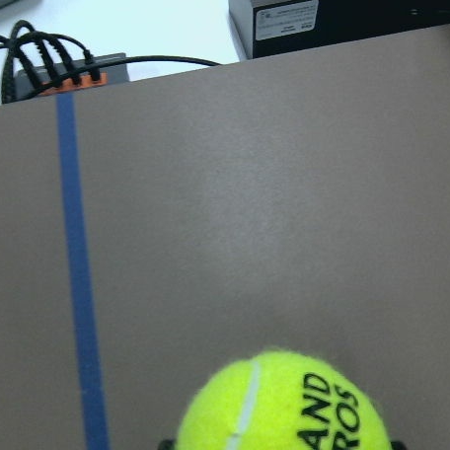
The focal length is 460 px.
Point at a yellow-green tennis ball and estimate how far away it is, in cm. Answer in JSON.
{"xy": [277, 400], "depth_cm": 12.8}
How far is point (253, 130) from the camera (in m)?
0.26
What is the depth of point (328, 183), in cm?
24.5
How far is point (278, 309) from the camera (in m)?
0.22
